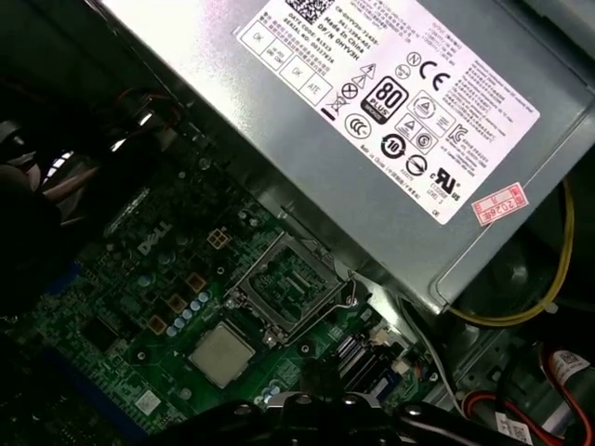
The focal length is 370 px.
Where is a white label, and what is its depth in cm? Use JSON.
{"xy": [387, 74], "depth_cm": 10.2}
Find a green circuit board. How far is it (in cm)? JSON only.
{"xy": [137, 318], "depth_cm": 23.8}
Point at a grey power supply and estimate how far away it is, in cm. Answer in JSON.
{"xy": [403, 111], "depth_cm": 10.2}
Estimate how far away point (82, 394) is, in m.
0.223
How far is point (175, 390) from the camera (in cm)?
23.7
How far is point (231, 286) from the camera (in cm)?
23.9
